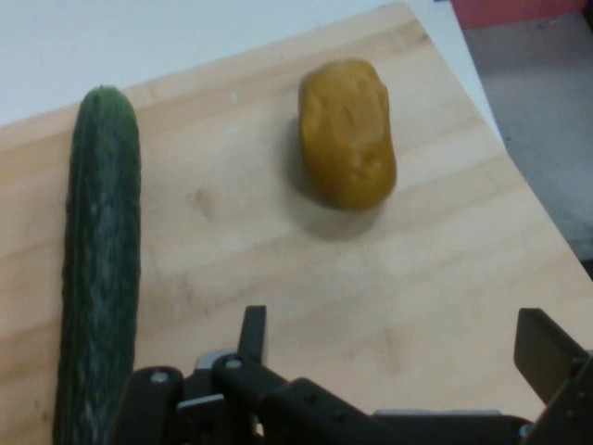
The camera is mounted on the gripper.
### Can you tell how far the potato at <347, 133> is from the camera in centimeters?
about 30.8cm

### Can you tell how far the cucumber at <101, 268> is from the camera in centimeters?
about 28.4cm

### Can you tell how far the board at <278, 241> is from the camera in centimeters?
about 33.1cm

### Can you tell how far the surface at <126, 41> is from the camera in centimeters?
about 41.1cm

